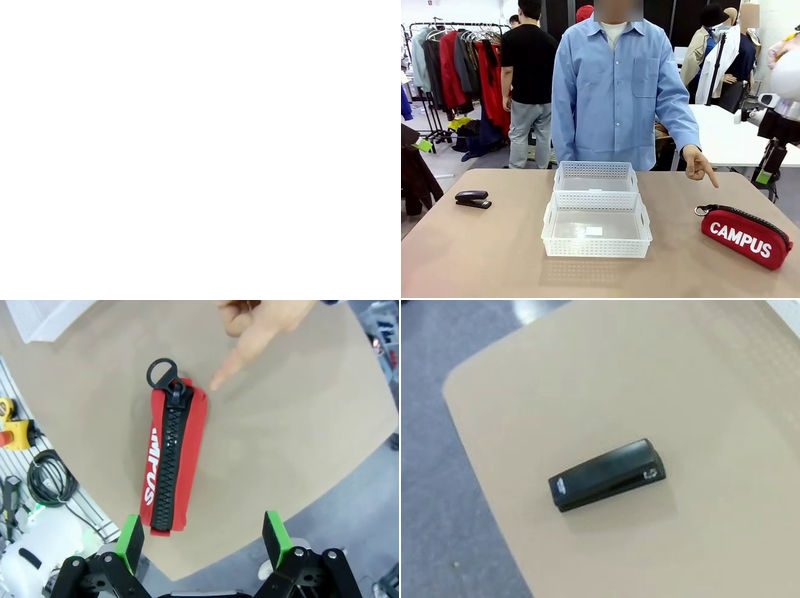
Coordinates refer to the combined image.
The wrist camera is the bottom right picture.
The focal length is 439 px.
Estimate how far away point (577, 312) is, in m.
0.55
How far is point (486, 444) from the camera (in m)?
0.49
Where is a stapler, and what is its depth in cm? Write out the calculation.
Position in the image: (609, 475)
Edge pixels: (551, 493), (659, 457)
Apparent size = sqrt((659 - 551)^2 + (493 - 457)^2) = 114 px
Actual size: about 11.5 cm
Distance = focal length * actual size / apparent size = 439 * 11.5 / 114 = 44.3 cm
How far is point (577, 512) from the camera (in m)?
0.47
